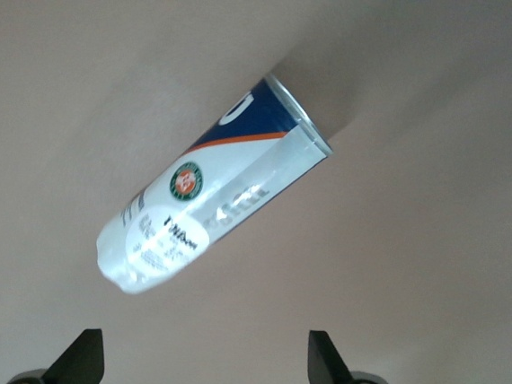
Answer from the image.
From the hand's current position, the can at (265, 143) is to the right.
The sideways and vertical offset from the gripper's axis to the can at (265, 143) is 0.036 meters to the right and 0.107 meters up.
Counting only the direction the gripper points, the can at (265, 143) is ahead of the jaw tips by 0.082 meters.
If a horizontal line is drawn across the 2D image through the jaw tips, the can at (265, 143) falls above it.
